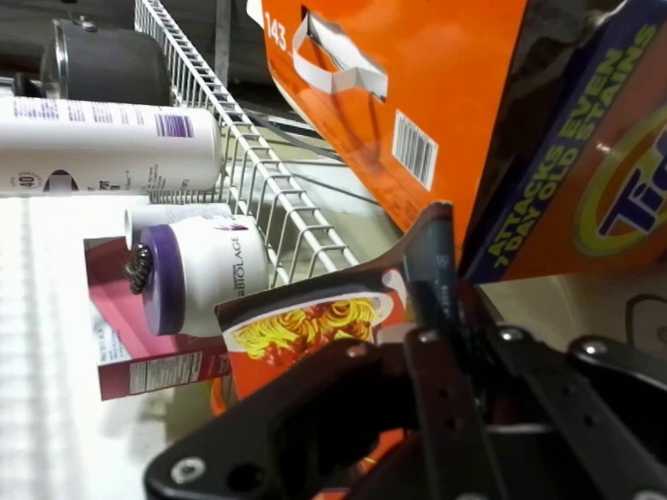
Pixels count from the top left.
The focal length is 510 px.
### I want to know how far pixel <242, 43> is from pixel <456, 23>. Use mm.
1181 millimeters.

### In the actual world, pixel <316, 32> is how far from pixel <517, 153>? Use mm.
180 millimeters.

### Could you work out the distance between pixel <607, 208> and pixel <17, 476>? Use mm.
572 millimeters.

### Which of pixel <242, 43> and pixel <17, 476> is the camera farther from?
Pixel <242, 43>.

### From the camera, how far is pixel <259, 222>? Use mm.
452 millimeters.

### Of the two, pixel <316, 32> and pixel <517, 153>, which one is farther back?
Pixel <316, 32>.

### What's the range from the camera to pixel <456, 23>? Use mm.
210 millimeters.

